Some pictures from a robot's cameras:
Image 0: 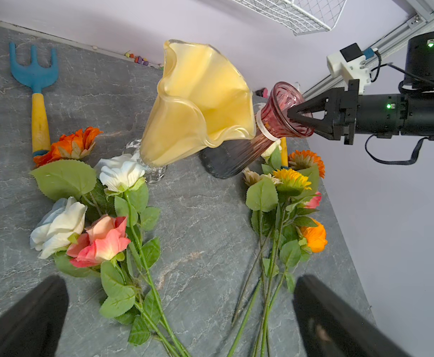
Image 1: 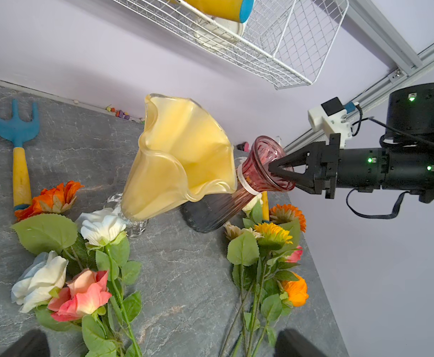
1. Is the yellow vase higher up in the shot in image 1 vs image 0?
no
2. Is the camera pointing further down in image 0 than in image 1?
yes
